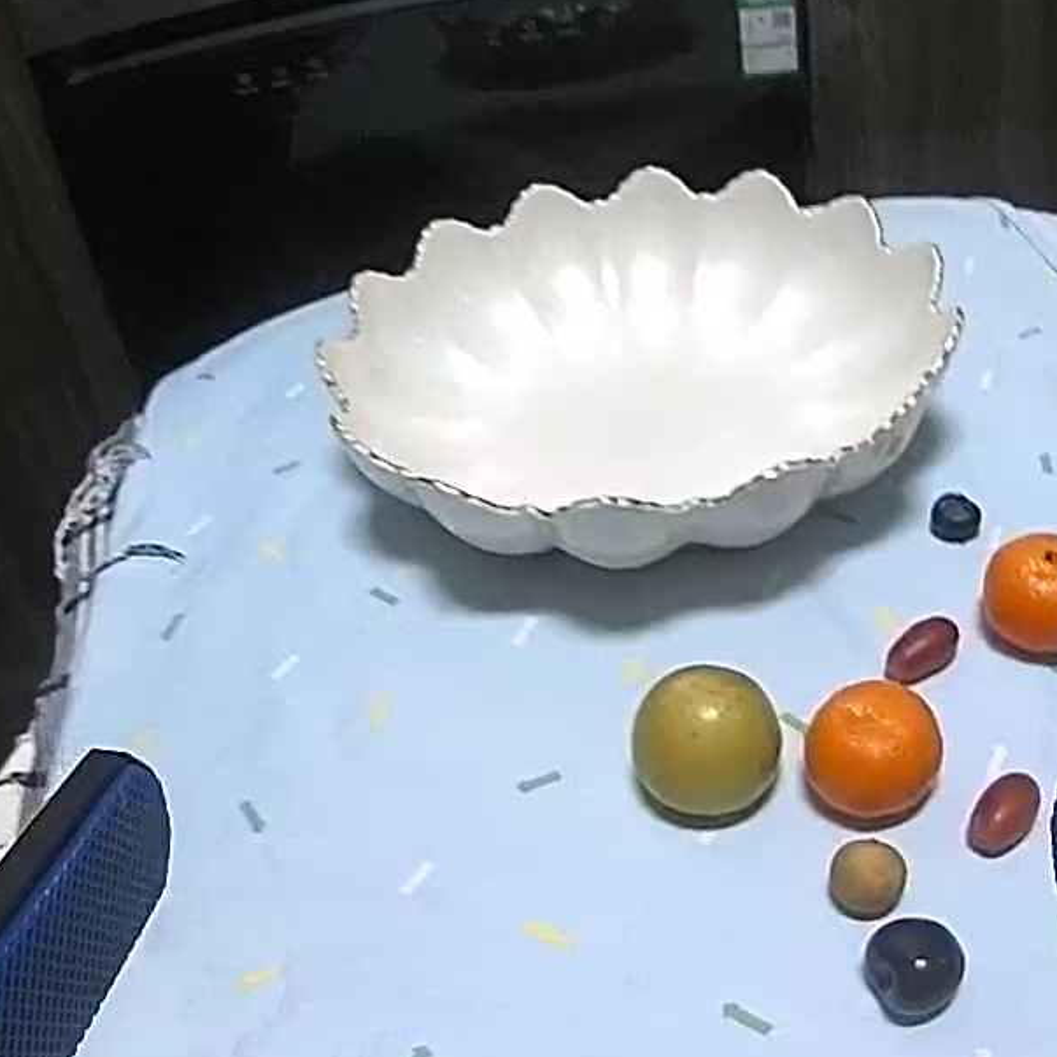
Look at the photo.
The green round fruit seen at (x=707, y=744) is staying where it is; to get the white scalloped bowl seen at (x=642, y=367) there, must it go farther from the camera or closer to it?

closer

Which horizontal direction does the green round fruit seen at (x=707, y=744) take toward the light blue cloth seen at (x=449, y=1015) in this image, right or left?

left

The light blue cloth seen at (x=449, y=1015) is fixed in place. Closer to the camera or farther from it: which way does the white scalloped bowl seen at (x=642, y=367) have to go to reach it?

closer

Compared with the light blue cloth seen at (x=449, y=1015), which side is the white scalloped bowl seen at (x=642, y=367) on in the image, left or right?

right

